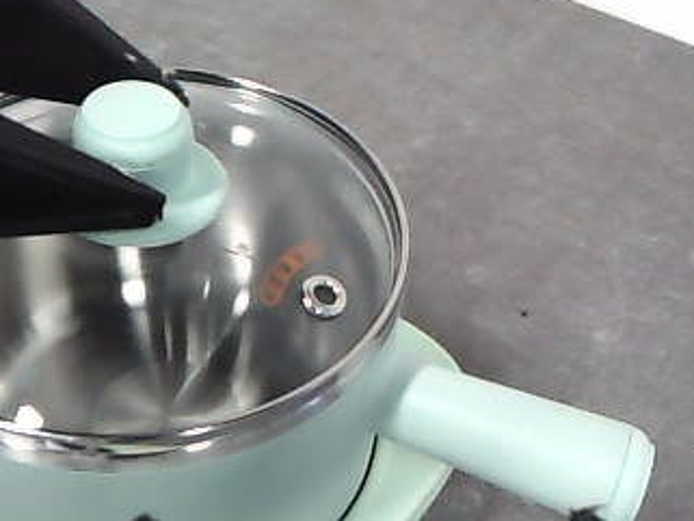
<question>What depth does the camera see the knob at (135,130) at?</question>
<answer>It's 25.4 cm away.</answer>
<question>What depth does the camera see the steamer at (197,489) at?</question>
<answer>It's 25.2 cm away.</answer>
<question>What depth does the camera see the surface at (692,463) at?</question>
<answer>It's 41.8 cm away.</answer>
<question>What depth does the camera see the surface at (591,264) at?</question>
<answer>It's 50.4 cm away.</answer>
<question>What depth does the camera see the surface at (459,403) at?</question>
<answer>It's 28.6 cm away.</answer>
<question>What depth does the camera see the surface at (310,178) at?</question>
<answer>It's 30.7 cm away.</answer>
